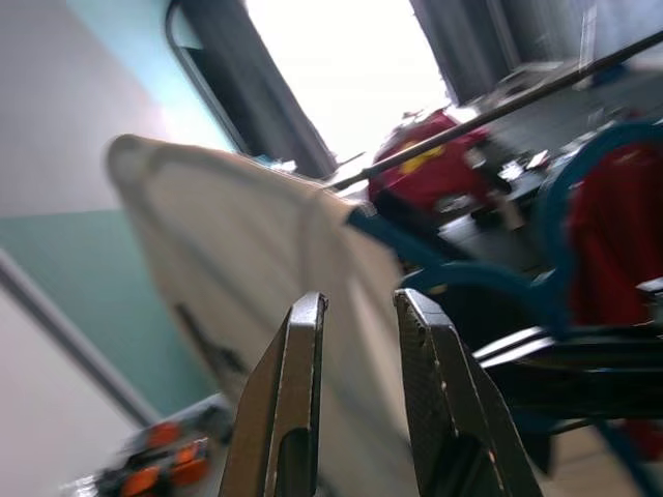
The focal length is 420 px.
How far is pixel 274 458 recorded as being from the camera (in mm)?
62

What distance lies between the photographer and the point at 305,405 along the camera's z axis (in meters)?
0.07

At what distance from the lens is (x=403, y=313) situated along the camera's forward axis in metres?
0.10

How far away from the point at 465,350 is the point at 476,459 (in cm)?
2.2

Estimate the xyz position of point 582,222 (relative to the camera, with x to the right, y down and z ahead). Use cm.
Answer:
(53.9, -5.8, 89.0)

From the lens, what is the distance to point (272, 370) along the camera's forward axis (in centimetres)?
7.5

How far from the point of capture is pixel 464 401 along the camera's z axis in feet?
0.23

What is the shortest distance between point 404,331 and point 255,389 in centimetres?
3.9

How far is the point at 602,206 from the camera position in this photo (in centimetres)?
87.7

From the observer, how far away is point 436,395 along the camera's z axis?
0.07 metres

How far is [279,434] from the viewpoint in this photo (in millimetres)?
64

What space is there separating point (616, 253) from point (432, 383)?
1.01 meters

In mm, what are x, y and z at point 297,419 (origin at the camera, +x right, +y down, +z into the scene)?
(-5, 27, 66)

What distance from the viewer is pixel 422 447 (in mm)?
77

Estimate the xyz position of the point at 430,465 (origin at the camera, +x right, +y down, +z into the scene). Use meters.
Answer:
(0.017, 0.038, 0.072)
